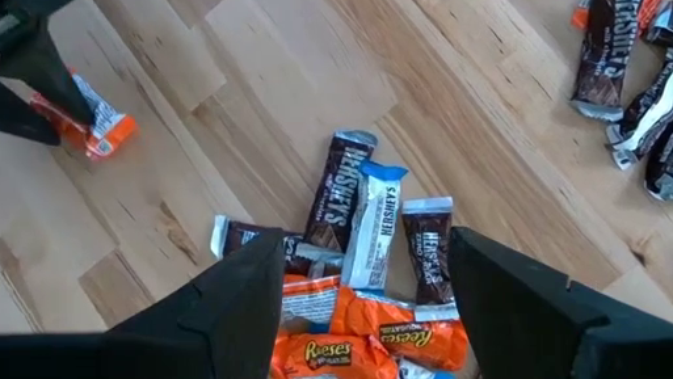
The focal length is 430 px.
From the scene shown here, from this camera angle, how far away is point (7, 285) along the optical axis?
31.6cm

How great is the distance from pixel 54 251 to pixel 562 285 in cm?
34.4

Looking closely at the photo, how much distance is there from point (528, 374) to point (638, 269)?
24.3 centimetres

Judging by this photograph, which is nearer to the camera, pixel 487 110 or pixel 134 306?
pixel 487 110

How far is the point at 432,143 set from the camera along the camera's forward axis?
0.915 feet

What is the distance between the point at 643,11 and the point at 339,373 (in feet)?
0.923

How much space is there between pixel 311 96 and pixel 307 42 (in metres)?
0.038

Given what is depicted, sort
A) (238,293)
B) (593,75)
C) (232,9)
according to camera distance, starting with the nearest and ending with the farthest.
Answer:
(238,293), (593,75), (232,9)

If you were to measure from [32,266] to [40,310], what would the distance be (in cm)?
3.2

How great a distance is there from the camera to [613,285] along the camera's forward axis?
0.865ft

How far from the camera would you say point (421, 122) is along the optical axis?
0.280 meters

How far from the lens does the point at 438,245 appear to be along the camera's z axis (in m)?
0.265

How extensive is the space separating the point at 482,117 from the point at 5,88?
0.313 meters

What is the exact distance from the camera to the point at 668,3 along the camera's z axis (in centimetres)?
25.1

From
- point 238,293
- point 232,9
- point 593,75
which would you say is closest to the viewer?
point 238,293

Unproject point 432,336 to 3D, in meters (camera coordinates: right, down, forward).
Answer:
(0.058, 0.089, 0.262)

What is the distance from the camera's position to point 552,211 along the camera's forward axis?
0.882 ft

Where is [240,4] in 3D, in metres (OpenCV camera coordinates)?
(-0.068, -0.132, 0.297)

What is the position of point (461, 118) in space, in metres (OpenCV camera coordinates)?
(0.081, -0.046, 0.277)

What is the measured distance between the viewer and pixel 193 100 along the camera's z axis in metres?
0.300

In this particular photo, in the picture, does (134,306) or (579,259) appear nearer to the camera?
(579,259)

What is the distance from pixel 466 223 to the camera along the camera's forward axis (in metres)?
0.275
